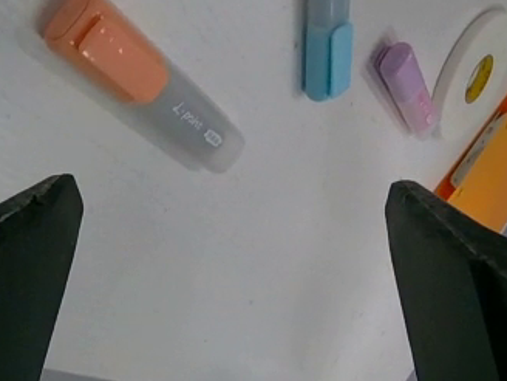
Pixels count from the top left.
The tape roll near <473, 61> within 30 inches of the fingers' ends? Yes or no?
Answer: yes
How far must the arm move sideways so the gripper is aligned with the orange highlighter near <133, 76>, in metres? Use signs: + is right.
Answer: -0.04
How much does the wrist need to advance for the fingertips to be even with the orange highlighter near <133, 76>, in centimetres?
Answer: 6
